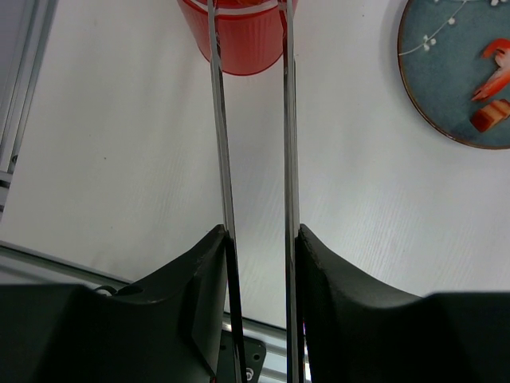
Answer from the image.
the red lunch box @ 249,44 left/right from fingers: 1.1 cm left
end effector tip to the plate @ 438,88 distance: 29.7 cm
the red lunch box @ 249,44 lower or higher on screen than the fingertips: higher
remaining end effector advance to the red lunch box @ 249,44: 18.1 cm
